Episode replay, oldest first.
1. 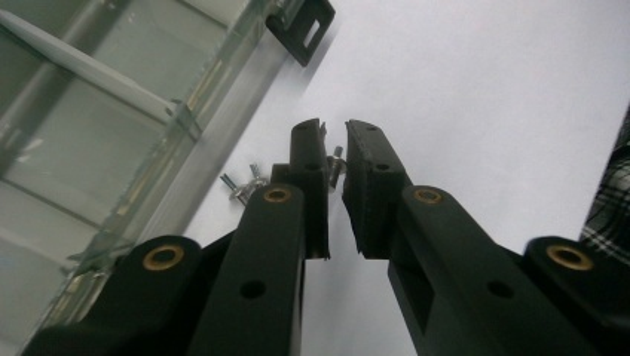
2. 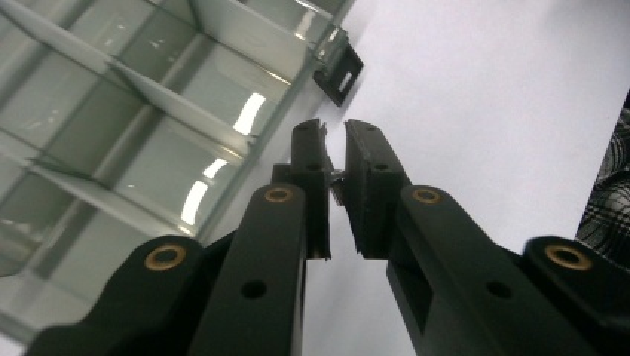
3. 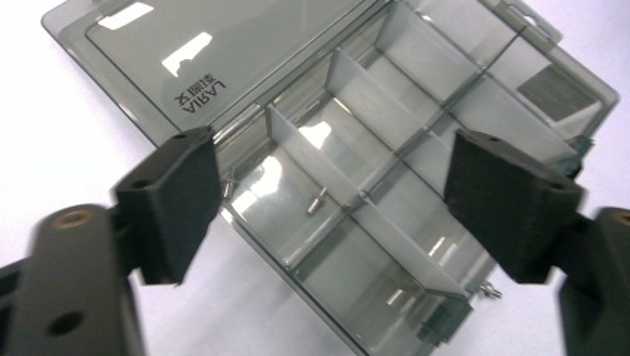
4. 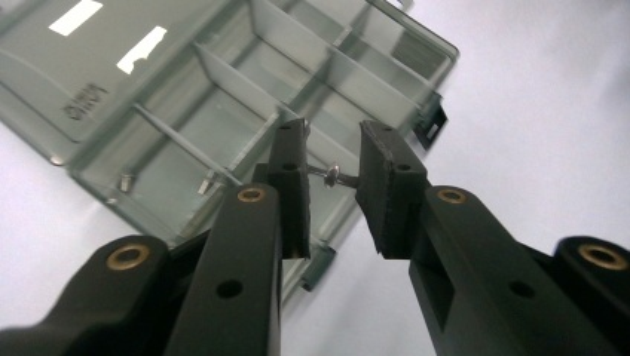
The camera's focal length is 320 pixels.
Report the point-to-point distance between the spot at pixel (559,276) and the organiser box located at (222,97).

Approx. 207 millimeters

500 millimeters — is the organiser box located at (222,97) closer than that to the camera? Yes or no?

Yes

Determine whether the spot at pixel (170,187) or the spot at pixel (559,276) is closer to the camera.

The spot at pixel (559,276)

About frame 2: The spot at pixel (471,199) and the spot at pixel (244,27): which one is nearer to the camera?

The spot at pixel (244,27)

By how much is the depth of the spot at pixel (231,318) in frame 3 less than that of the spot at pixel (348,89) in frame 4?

53 millimeters

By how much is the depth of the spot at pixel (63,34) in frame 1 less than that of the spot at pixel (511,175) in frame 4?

105 millimeters

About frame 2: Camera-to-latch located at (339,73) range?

Approx. 162 millimeters

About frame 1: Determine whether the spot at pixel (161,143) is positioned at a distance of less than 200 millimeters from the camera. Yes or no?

Yes

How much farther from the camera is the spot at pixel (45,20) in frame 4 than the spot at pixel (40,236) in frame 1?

102 millimeters

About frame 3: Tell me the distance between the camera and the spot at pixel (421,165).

Approx. 188 millimeters

